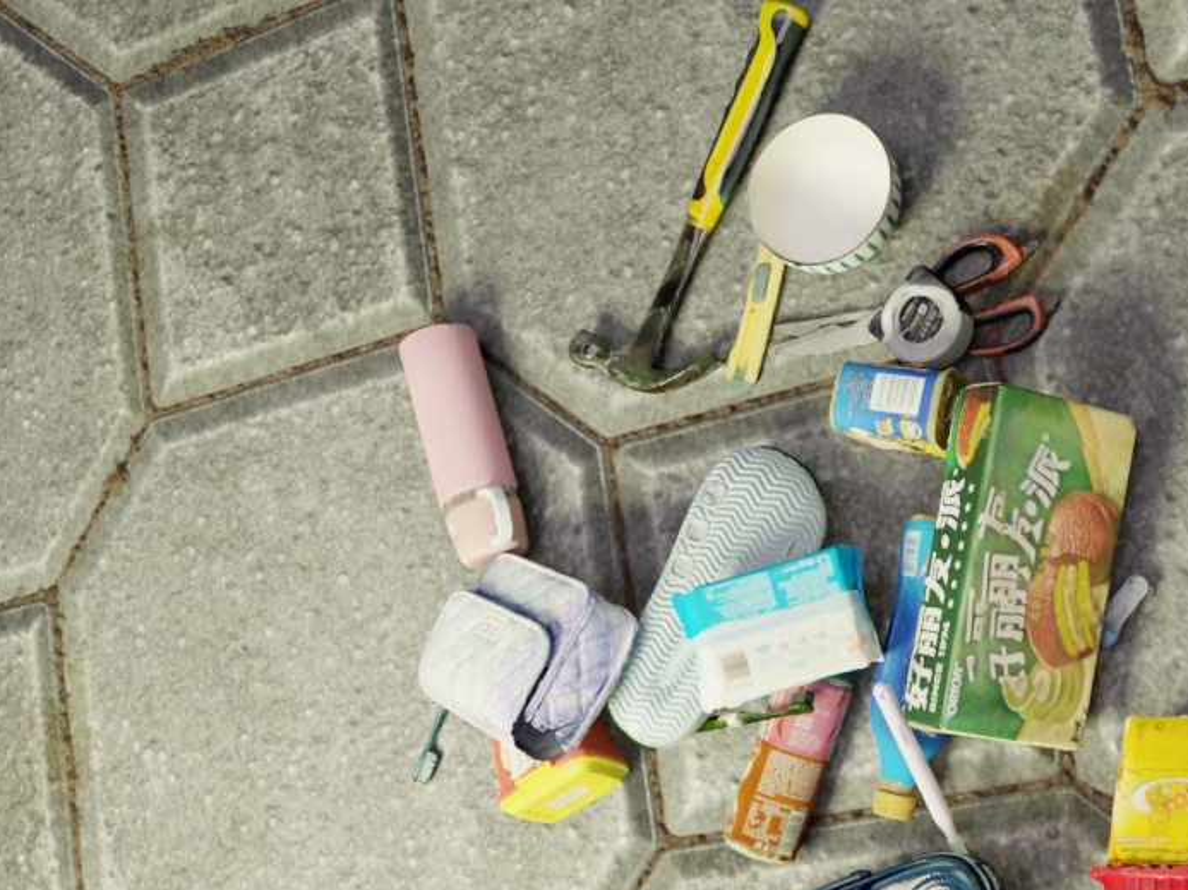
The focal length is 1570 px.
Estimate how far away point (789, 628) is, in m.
1.087
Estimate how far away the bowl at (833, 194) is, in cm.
118.8
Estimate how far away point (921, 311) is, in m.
1.137
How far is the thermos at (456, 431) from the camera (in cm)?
129.2
